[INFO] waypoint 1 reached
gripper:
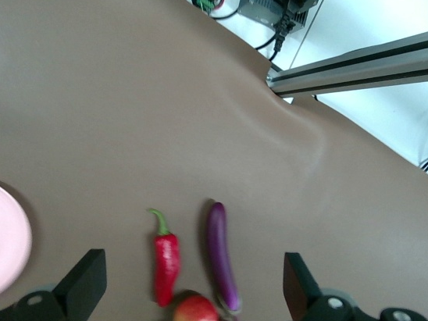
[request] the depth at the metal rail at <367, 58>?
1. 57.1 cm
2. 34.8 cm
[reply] 2
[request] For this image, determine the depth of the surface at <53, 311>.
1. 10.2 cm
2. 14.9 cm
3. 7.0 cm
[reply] 1
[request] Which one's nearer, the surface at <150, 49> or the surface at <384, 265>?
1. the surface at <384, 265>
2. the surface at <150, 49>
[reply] 2
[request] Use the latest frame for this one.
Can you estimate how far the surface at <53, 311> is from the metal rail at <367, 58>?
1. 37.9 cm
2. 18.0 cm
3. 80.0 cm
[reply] 1
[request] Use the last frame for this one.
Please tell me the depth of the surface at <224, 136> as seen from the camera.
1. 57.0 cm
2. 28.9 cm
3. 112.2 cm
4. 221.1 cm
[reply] 1
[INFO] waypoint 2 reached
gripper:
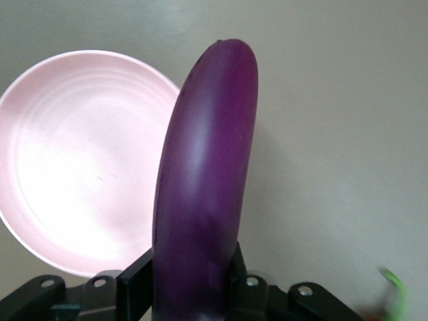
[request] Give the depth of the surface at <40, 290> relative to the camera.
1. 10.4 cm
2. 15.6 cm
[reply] 1
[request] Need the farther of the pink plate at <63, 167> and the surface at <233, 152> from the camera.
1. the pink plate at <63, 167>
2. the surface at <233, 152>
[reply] 1
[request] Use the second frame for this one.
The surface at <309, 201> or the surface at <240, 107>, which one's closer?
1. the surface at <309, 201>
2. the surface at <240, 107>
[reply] 2
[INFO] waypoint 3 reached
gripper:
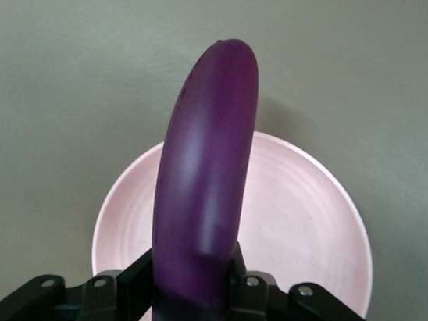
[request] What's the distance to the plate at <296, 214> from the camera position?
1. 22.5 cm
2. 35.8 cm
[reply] 1
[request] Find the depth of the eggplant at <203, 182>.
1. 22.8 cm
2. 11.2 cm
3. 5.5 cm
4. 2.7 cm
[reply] 2
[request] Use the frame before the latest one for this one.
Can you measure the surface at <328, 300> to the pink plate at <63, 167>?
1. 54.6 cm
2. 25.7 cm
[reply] 2
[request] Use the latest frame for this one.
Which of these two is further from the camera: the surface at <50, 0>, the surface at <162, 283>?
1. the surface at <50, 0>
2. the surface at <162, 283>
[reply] 1
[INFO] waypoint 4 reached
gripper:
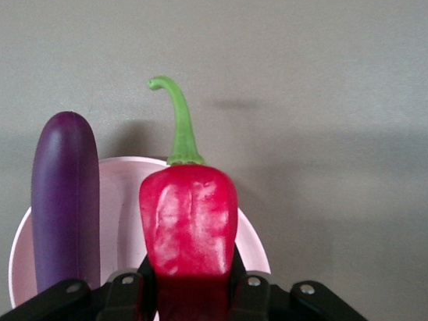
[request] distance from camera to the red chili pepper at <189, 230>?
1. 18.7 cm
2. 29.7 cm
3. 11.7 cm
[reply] 3
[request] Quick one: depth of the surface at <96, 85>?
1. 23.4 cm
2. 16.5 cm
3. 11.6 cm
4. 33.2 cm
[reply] 1
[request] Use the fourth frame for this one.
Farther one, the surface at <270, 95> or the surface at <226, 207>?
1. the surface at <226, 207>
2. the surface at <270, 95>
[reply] 2
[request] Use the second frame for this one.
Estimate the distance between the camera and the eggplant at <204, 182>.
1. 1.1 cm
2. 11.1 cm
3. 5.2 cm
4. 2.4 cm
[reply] 2
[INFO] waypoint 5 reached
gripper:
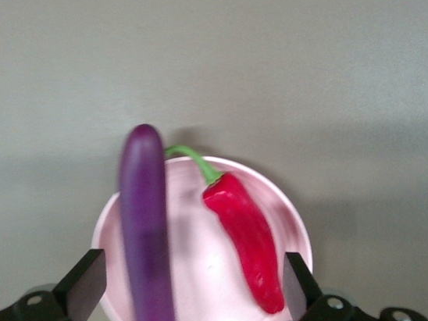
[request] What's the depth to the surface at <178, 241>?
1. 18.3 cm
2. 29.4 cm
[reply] 2
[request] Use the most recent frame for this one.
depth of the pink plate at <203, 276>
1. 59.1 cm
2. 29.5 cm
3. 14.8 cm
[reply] 2
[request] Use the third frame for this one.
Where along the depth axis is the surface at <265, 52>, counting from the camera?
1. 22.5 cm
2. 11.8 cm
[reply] 1
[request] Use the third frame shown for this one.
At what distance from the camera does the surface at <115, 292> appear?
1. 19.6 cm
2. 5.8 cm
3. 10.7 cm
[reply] 3
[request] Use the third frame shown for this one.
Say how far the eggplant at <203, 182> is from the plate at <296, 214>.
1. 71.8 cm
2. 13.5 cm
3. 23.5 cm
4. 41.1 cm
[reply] 2
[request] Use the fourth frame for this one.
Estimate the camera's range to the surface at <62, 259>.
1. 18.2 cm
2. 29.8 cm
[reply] 1
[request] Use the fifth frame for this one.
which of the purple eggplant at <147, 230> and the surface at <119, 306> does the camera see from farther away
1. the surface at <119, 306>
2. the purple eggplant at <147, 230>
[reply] 1
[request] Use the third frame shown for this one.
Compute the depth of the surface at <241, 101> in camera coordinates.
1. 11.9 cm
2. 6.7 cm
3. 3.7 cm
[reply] 1
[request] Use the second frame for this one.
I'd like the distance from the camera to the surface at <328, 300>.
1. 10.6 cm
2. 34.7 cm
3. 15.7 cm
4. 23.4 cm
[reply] 1
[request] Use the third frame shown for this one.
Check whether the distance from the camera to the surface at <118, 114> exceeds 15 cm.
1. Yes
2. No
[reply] 1
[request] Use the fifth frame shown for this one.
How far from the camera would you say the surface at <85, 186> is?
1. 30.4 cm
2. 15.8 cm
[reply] 1
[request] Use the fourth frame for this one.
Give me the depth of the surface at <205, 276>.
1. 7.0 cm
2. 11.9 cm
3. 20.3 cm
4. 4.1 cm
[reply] 2
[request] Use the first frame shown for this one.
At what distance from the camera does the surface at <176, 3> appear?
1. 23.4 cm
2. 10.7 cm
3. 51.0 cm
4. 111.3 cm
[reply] 3
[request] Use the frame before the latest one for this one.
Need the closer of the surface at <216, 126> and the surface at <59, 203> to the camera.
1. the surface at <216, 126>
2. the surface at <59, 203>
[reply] 2
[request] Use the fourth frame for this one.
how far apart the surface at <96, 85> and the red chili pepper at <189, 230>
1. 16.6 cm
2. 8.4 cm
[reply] 1
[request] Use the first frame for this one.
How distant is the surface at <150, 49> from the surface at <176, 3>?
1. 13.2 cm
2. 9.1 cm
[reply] 2
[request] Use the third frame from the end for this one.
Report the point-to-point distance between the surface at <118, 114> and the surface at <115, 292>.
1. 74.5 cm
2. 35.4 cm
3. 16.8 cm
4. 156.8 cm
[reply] 3
